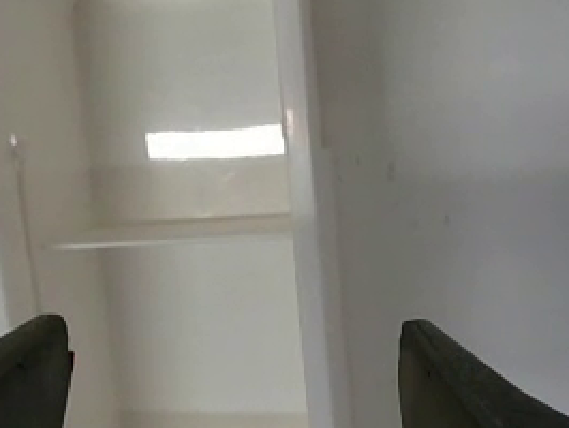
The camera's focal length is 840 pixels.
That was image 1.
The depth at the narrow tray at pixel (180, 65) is 27.5 cm.
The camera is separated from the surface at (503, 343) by 26.8 cm.
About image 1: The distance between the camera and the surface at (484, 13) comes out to 25.4 cm.
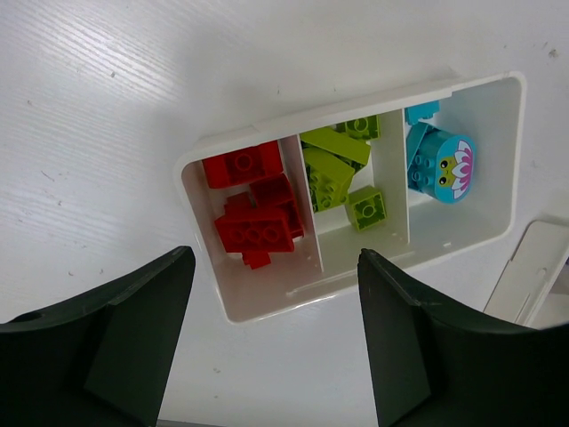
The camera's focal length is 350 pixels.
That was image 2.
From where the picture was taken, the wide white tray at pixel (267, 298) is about 28.8 cm away.
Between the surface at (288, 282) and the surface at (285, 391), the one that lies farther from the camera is the surface at (285, 391).
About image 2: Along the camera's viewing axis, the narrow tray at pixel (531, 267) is 41.5 cm out.
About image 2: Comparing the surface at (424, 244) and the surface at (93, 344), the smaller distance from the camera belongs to the surface at (93, 344).
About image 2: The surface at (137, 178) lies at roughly 30.1 cm from the camera.
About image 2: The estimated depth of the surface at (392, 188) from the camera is 31.9 cm.
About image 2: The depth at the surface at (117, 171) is 29.4 cm.
